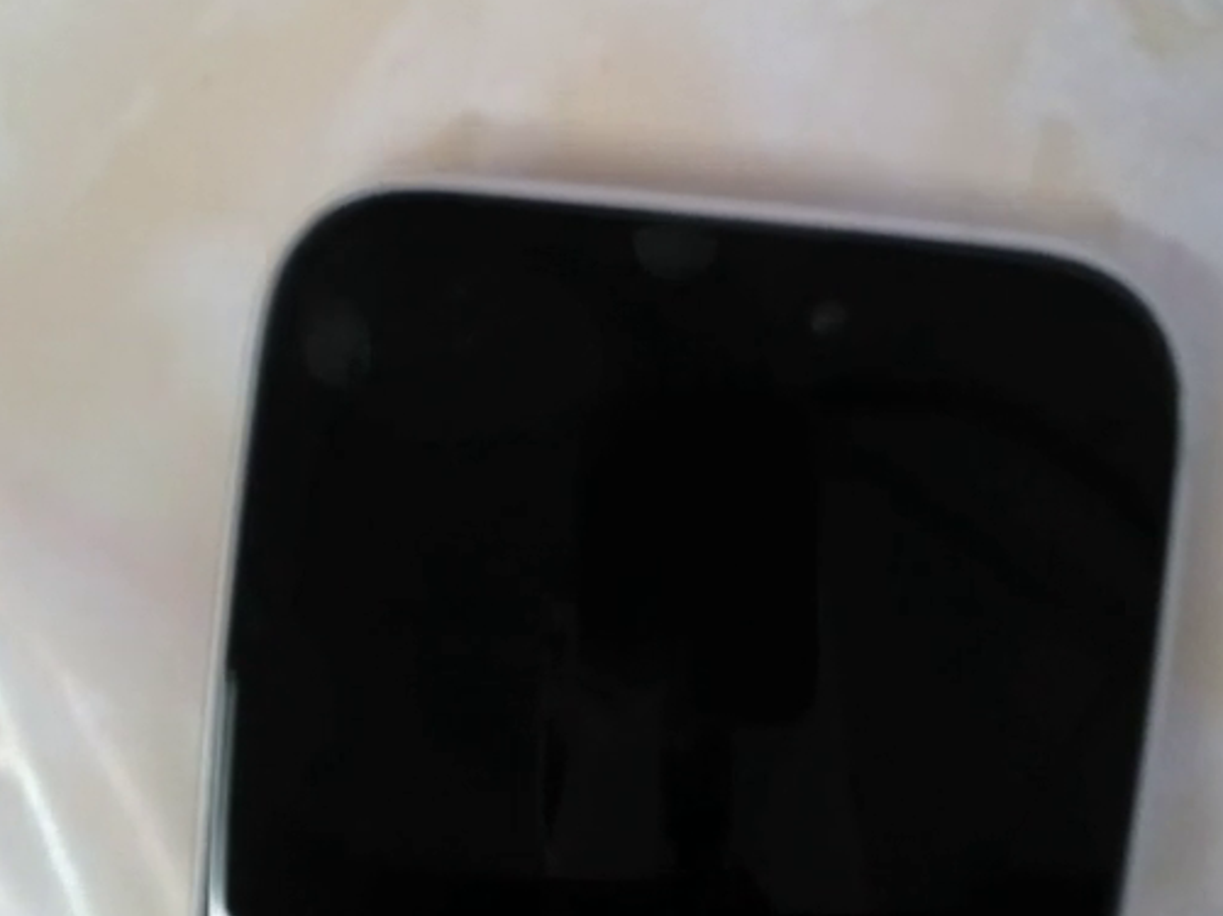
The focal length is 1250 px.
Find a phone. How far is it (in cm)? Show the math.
Location: (701, 567)
Endpoints: (234, 598), (1155, 648)
Span in pixels = √((1155 - 234)² + (648 - 598)²) = 922 px
Actual span ≈ 7.3 cm
Depth = focal length × actual span / span in pixels = 1250 × 7.3 / 922 = 9.9 cm
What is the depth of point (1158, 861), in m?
0.101
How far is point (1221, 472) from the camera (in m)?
0.103
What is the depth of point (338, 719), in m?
0.091
